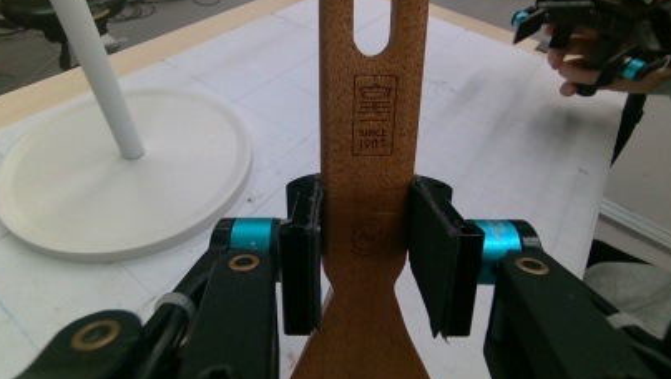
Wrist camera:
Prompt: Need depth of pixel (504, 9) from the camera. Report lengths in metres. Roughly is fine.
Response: That's 2.43m.

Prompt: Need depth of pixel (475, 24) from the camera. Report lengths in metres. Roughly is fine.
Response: That's 0.65m.

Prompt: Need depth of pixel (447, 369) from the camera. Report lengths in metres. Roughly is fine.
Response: That's 0.24m.

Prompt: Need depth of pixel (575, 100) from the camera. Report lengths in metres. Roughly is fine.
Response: That's 0.48m.

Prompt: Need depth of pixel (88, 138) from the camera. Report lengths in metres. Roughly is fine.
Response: That's 0.33m.

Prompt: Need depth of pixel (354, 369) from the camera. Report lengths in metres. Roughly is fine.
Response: That's 0.10m.

